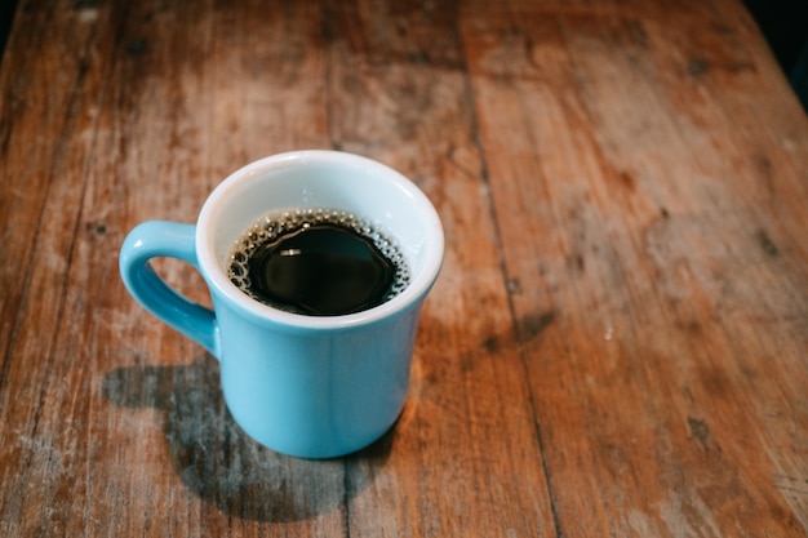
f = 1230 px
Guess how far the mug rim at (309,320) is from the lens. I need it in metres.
0.398 m
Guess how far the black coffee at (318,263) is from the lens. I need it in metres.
0.460 m
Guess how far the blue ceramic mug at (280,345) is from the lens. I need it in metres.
0.410 m
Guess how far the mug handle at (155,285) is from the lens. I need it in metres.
0.446 m
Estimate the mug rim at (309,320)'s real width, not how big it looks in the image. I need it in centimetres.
8.4 cm
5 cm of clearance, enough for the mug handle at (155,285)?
Yes
